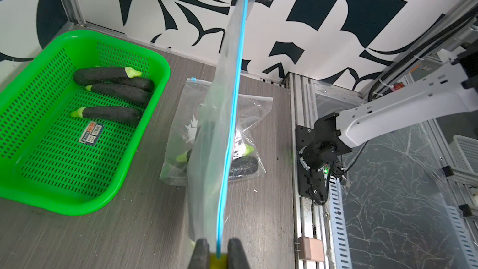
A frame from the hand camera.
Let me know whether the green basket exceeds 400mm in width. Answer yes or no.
no
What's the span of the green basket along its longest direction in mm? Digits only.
373
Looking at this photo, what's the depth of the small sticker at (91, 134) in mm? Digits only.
473
